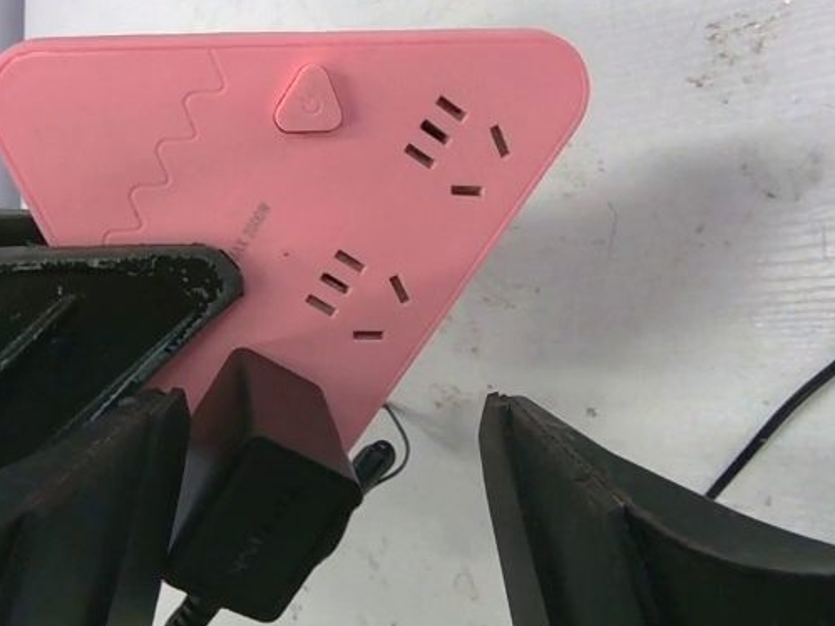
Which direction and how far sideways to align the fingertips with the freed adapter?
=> left: 0.011 meters
